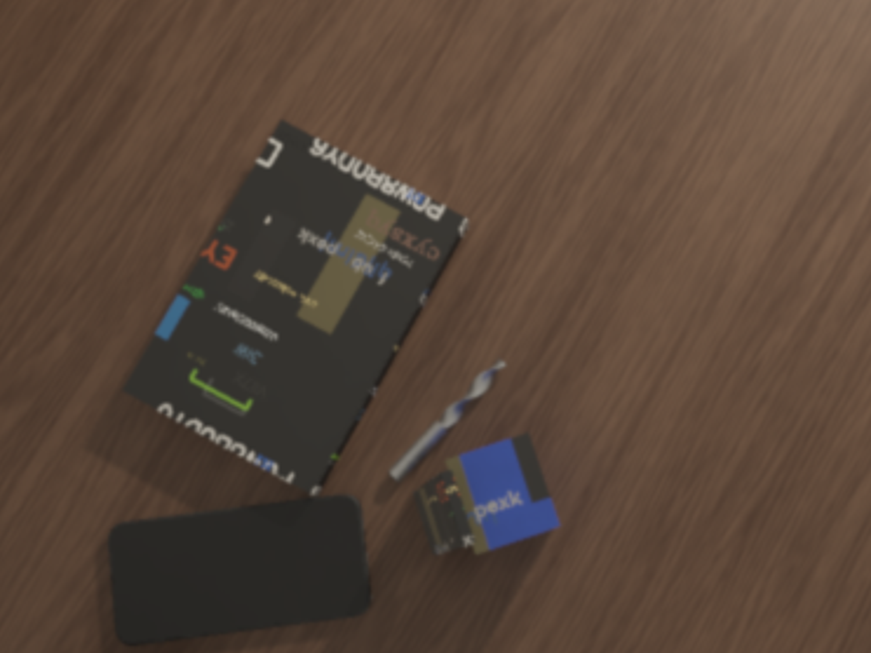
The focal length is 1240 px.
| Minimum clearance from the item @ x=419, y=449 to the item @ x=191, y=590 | 2.4 cm |
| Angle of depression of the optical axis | 80° |
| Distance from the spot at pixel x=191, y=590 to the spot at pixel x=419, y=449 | 15.9 cm |
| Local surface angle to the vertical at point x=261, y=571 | 90° |
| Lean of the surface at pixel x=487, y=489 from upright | 90° |
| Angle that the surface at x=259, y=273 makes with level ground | 0° |
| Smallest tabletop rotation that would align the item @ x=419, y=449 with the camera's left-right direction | 46° |
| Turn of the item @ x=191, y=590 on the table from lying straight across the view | 6° |
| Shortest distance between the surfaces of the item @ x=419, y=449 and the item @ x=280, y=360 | 3.1 cm |
